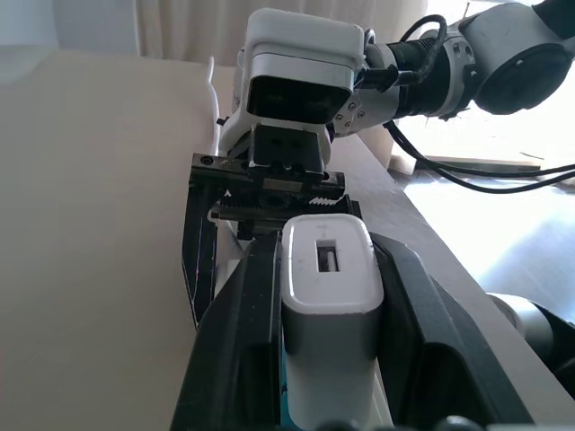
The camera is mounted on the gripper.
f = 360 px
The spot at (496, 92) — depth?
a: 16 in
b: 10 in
b
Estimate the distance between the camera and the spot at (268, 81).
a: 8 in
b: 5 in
b
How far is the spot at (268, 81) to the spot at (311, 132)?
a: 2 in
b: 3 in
a
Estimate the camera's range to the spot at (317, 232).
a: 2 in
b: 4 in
b
